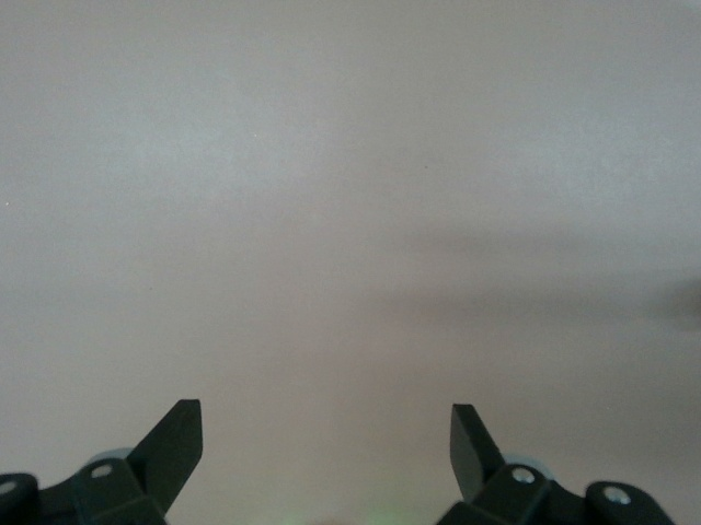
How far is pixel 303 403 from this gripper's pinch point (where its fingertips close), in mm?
529

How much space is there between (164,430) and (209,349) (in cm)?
55.3

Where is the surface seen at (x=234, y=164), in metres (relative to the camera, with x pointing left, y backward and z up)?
(0.168, -0.598, 0.145)

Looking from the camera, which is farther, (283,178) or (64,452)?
(64,452)

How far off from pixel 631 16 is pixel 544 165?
220 mm

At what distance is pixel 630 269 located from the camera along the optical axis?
628 millimetres

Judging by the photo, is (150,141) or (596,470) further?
(596,470)

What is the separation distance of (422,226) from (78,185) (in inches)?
19.52

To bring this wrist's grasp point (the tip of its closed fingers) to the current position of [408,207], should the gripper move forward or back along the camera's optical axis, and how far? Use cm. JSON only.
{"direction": "forward", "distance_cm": 44.6}

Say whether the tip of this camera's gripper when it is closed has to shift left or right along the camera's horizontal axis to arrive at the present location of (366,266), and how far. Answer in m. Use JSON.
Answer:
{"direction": "right", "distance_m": 0.029}

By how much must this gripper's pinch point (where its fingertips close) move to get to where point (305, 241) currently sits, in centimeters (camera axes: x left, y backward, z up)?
(6.1, -45.5, 10.0)

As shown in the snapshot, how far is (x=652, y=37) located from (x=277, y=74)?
0.511 m

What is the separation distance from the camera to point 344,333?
2.116ft

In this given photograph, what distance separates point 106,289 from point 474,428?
644 millimetres

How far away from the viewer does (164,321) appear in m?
0.640

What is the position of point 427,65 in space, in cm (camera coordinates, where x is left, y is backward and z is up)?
(-10.1, -57.5, 27.6)

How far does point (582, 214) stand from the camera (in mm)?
614

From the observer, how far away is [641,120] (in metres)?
0.590

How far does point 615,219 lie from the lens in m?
0.615

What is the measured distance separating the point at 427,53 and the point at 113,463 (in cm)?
59.9

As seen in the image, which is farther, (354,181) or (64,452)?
(64,452)

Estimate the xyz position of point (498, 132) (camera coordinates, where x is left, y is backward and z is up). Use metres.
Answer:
(-0.203, -0.592, 0.188)

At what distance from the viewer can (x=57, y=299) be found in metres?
0.631

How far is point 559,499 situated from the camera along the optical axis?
102 mm

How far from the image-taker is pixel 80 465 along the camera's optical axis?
26.82 inches
